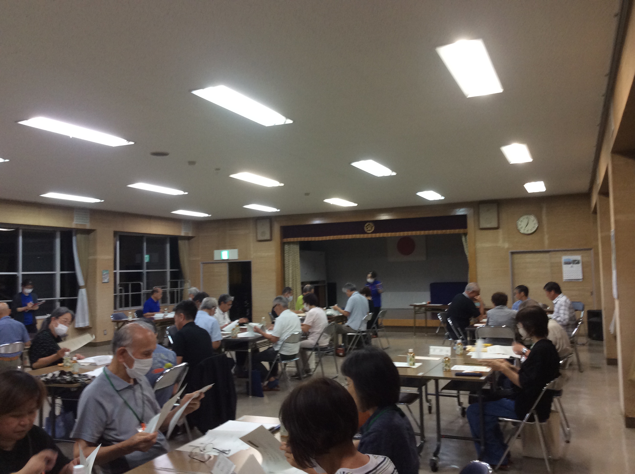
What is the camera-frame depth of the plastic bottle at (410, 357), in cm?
473.9
